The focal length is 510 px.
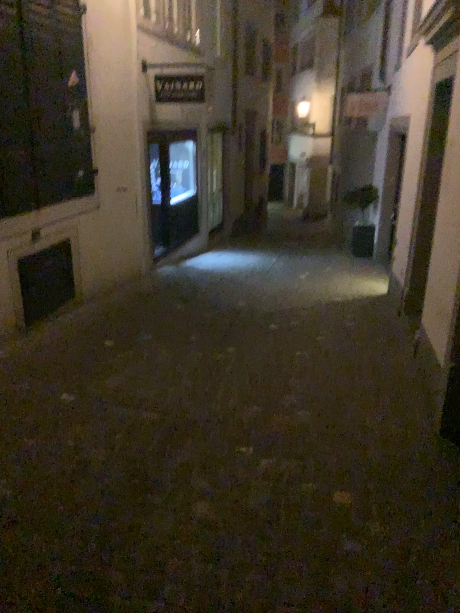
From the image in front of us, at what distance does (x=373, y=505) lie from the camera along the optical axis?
2.27 meters

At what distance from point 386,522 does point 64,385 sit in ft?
7.18

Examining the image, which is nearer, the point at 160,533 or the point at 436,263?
the point at 160,533

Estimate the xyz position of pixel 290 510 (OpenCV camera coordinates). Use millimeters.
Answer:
(269, 929, 2246)

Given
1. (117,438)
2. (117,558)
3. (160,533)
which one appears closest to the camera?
(117,558)

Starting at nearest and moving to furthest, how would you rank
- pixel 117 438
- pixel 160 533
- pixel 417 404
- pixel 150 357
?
pixel 160 533
pixel 117 438
pixel 417 404
pixel 150 357

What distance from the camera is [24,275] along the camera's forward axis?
4.43 metres

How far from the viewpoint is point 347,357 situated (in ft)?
13.2

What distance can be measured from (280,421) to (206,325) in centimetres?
156

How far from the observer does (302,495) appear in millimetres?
2320

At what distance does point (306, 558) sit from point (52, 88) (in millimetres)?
4201

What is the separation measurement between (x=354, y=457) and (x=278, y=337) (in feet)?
5.66

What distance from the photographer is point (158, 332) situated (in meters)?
4.18

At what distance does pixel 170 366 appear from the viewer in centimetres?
383

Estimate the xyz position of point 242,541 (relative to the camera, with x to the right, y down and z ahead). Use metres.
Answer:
(0.05, 0.95, 2.00)

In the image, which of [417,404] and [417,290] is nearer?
[417,404]

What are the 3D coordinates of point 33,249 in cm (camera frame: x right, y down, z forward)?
(-173, -45, 449)

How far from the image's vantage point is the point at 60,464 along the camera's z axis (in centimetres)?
253

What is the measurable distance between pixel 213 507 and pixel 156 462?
48cm

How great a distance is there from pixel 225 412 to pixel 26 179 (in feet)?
8.70

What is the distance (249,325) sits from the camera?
4.48 meters

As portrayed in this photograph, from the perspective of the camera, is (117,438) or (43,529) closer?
(43,529)

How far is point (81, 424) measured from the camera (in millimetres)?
2934
